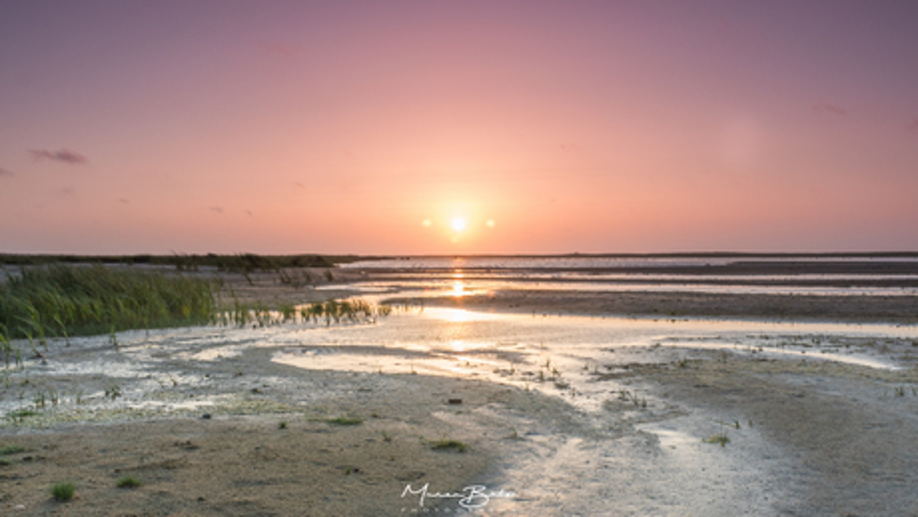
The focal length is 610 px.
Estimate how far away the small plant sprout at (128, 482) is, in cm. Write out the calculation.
Edge pixels: (116, 483), (141, 483)
True size: about 24.3 cm
Size in pixels = 141 - 116 = 25 px
Depth = focal length * true size / size in pixels = 610 * 24.3 / 25 = 592.9 cm
